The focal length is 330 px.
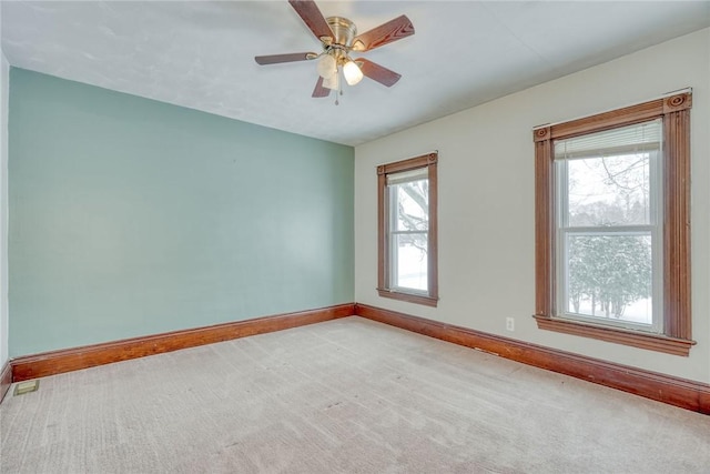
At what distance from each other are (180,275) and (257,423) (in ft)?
6.66

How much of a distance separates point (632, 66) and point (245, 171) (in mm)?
3767

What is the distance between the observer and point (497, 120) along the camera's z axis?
333 centimetres

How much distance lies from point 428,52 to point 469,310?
2511 mm

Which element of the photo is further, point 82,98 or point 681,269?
point 82,98

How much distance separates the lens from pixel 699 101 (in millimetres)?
2223

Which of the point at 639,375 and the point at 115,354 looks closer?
the point at 639,375

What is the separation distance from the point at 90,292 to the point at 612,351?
4.48 m

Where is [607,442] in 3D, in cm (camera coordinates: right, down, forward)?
(146, 118, 191)

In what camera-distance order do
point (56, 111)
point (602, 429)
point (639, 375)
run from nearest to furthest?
point (602, 429) → point (639, 375) → point (56, 111)

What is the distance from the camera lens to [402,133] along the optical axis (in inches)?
171

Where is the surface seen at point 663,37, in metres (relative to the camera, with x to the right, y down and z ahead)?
(2.14, -1.38, 2.29)

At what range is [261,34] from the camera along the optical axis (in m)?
2.25

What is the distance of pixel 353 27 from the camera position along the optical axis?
2.14 meters

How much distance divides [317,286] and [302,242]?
0.67m

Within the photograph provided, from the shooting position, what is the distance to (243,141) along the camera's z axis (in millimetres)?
3975

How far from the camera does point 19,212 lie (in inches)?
108

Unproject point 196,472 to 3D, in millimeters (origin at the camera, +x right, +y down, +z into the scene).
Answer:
(-803, 1194, 1679)

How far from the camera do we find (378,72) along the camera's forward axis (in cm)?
237

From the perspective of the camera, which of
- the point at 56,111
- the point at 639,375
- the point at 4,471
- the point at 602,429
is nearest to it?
the point at 4,471

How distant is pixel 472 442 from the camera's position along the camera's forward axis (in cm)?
192

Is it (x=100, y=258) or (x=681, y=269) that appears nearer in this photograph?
(x=681, y=269)

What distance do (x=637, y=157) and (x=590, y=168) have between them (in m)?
0.31
